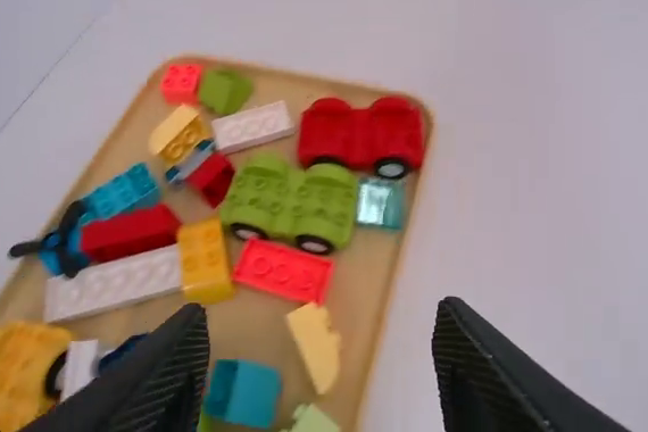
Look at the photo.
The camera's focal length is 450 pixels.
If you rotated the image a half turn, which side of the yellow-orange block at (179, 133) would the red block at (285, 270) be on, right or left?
left
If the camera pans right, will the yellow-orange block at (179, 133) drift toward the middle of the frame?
no
